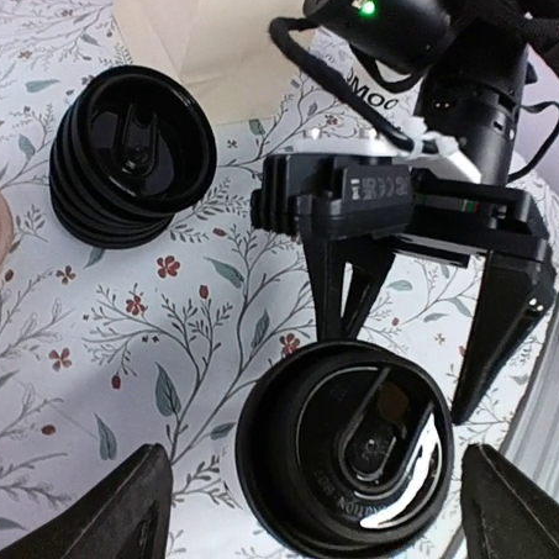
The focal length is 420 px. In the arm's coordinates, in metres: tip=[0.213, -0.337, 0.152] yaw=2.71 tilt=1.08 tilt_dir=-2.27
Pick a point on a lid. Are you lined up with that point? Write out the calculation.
Lid: pixel (346, 449)
Going straight down, the gripper lands at: (264, 476)
Gap right in the picture ≈ 0.025 m
Gap up in the picture ≈ 0.009 m
Picture right, in the arm's axes = (cos(yaw), sin(yaw)) = (cos(2.71), sin(2.71)) = (-0.908, 0.418)
Picture up, in the arm's axes = (-sin(yaw), cos(yaw)) = (-0.418, -0.908)
Move = gap right * picture right + gap up * picture up = 0.025 * (-0.908, 0.418) + 0.009 * (-0.418, -0.908) = (-0.026, 0.002) m
New position = tip + move = (0.213, -0.337) + (-0.026, 0.002) = (0.187, -0.335) m
Distance to move = sqrt((-0.026)^2 + 0.002^2) = 0.026 m
Lined up (within 0.02 m)? 0.026 >= 0.02, so no
